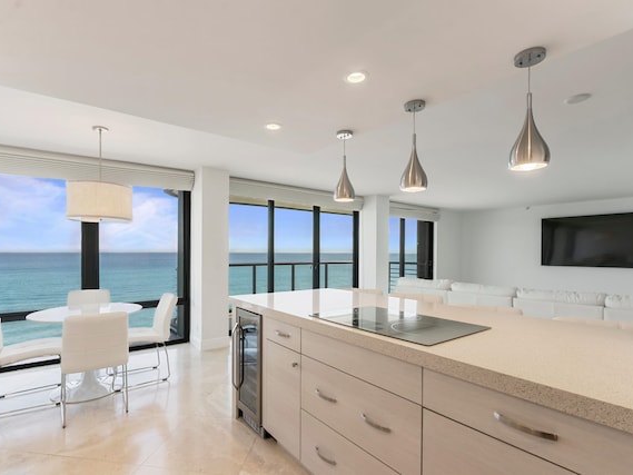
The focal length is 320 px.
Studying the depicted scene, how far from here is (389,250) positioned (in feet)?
22.4

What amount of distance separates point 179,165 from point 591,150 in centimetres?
445

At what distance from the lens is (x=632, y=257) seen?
19.3 feet

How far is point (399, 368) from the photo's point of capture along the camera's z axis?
1.26 metres

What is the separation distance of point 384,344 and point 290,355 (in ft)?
2.41

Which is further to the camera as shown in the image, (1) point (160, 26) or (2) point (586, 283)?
(2) point (586, 283)

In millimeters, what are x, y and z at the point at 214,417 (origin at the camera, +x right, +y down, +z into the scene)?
(-770, 1351, 2403)

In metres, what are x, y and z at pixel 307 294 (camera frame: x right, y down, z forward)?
(-0.08, 0.47, 2.66)

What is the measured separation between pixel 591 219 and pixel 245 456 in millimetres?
7434

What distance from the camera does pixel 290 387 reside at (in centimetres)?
184

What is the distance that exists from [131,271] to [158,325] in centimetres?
214

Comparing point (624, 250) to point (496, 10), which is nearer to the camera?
point (496, 10)

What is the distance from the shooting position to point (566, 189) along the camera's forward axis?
533cm

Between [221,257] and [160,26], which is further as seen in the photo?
[221,257]

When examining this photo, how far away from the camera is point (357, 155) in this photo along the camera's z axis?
11.4ft

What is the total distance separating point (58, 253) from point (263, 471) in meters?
3.62

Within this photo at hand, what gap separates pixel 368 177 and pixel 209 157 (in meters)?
2.16

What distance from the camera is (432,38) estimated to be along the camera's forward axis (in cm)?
126

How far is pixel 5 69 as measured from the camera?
1.42m

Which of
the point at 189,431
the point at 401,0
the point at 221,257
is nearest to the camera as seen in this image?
the point at 401,0

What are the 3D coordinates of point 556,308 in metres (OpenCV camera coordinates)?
(2.56, 0.76, 3.50)

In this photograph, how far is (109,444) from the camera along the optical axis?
2.05 m

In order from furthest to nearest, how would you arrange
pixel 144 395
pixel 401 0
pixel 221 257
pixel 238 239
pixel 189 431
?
pixel 238 239, pixel 221 257, pixel 144 395, pixel 189 431, pixel 401 0
